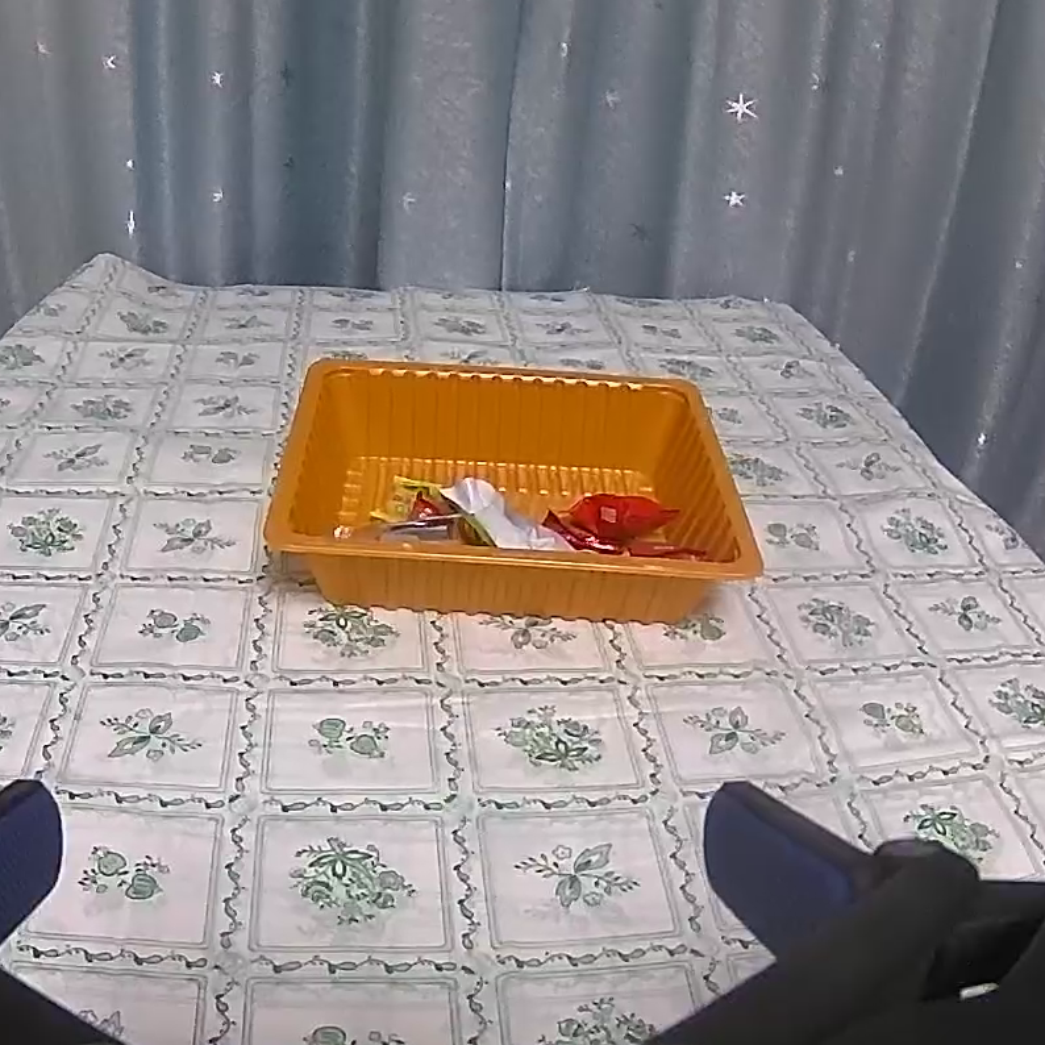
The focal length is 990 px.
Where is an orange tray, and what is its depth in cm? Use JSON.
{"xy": [552, 440], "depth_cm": 68.2}
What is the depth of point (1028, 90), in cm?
85.6
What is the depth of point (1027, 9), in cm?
81.1
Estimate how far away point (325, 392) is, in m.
0.659
